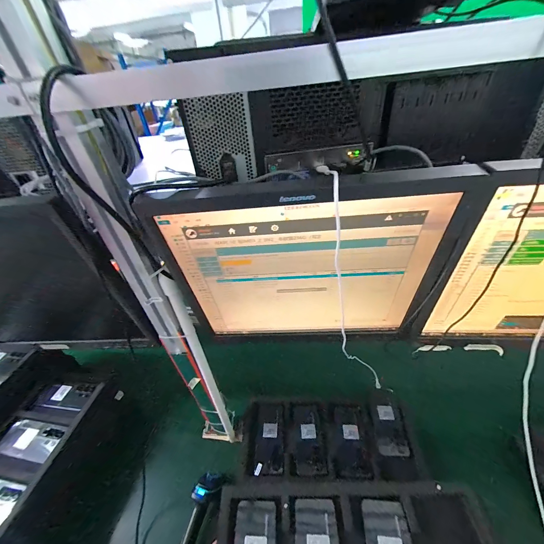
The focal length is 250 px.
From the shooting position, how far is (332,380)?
0.804 metres

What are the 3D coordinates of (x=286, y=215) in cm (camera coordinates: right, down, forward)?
(1.6, -6.5, 28.4)

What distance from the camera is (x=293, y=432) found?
72.2 cm

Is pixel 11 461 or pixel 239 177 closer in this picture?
pixel 239 177

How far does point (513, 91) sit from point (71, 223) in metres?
0.593

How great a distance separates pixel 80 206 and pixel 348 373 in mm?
813

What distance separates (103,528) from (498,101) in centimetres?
112.8

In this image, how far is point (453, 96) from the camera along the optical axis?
0.336 meters

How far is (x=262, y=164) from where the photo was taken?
35.6 cm

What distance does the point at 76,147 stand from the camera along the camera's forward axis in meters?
0.266

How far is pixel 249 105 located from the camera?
0.313 m

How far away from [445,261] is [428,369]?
0.562 meters

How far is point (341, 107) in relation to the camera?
0.326m

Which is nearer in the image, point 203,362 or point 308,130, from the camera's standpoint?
point 308,130

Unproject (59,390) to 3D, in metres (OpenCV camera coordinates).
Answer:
(-0.620, 0.347, 0.725)

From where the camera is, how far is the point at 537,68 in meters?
0.307

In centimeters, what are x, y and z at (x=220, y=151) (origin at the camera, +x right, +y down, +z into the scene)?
(-7.1, -16.5, 34.1)

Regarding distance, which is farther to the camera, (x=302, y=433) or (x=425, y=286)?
(x=302, y=433)

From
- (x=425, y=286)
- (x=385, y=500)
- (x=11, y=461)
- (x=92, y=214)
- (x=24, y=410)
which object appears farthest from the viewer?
(x=24, y=410)

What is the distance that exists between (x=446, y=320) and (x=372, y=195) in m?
0.272

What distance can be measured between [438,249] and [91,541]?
3.067ft

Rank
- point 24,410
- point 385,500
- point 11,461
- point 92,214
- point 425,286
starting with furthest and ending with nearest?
1. point 24,410
2. point 11,461
3. point 385,500
4. point 425,286
5. point 92,214

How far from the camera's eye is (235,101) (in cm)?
30.8
